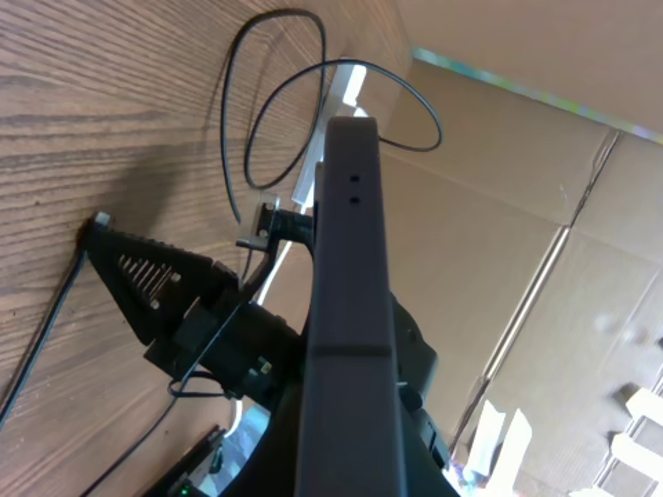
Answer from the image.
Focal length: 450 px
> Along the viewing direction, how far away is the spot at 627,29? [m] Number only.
0.560
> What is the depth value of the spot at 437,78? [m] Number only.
0.967
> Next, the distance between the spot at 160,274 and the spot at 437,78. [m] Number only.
0.851
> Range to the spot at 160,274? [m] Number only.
0.285
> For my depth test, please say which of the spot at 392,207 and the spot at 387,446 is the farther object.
spot at 392,207
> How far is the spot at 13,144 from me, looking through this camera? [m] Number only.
0.222
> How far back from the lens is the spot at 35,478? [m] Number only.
0.351
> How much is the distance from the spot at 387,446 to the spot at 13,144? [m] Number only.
0.245
